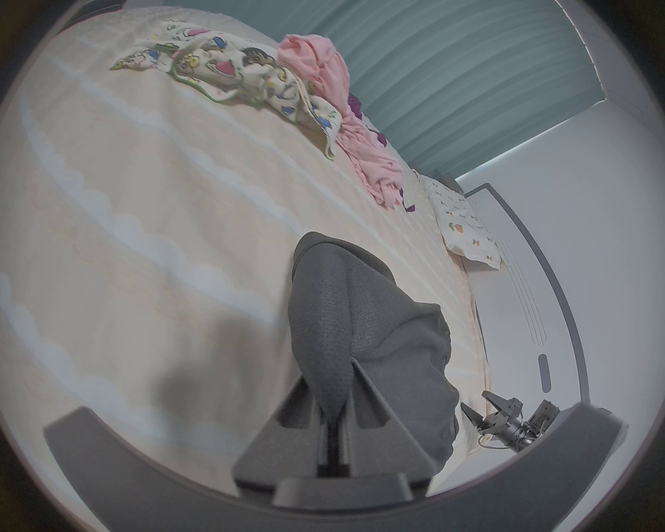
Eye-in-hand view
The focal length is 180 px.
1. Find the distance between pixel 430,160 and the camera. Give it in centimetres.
About 130.1 centimetres.
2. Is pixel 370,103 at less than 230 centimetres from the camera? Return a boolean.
True
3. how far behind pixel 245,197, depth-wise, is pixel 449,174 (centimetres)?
About 118.6 centimetres.
